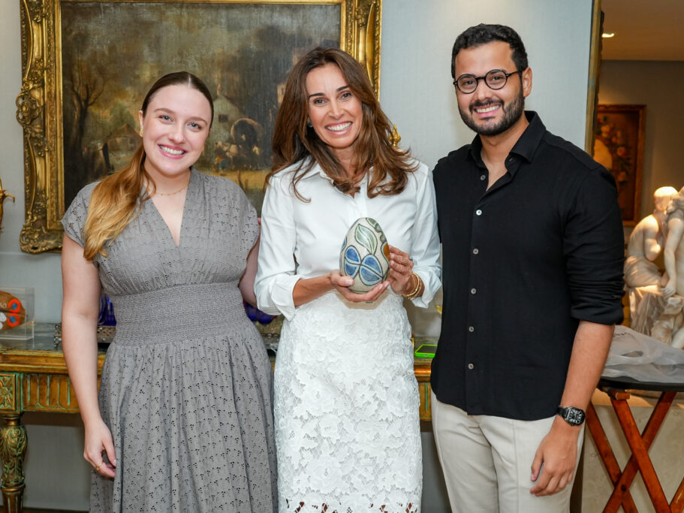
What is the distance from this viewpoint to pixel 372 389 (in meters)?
1.67

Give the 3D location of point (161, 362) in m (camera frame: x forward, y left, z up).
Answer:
(1.64, 0.46, -0.27)

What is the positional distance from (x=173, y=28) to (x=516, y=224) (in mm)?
1818

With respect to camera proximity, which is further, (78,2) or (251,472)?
(78,2)

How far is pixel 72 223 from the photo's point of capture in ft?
5.41

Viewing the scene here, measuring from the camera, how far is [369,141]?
70.0 inches

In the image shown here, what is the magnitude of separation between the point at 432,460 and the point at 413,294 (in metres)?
1.49

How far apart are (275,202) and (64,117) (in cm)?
150

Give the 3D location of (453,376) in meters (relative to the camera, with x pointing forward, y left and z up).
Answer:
(1.69, -0.29, -0.31)

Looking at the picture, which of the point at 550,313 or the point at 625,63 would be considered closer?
the point at 550,313

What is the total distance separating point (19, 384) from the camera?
240cm

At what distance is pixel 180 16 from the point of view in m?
2.70

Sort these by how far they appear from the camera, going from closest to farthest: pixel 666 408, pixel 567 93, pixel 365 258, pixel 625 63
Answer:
pixel 365 258
pixel 666 408
pixel 567 93
pixel 625 63

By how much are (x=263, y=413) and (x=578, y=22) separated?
6.59 feet

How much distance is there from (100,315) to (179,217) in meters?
1.10

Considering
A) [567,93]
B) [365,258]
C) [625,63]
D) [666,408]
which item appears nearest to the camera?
[365,258]

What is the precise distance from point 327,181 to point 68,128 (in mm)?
1560

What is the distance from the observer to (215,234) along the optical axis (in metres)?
1.72

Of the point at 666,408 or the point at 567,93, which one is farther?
the point at 567,93

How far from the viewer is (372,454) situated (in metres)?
1.67

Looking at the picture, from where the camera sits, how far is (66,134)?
9.13 feet

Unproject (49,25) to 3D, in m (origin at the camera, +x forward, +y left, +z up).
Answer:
(2.75, 1.23, 0.97)

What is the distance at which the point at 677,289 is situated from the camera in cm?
322
